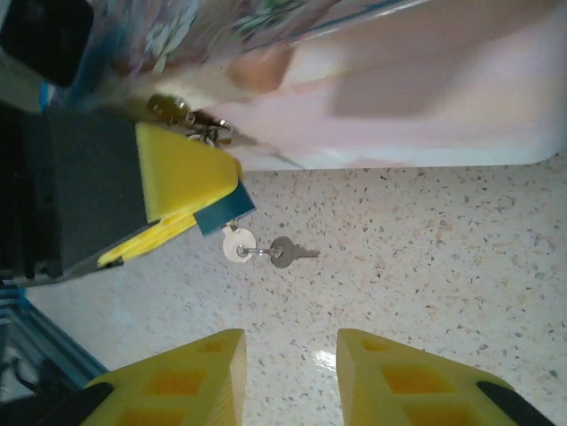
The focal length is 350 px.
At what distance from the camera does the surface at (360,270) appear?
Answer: Maybe 0.201 metres.
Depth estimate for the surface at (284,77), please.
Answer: I'd say 0.101 metres.
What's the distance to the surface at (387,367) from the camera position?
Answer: Its depth is about 0.070 metres.
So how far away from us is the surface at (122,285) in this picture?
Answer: Maybe 0.382 metres.
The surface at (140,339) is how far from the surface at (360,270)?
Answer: 0.257 metres or so.
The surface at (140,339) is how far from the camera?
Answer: Roughly 0.349 metres.
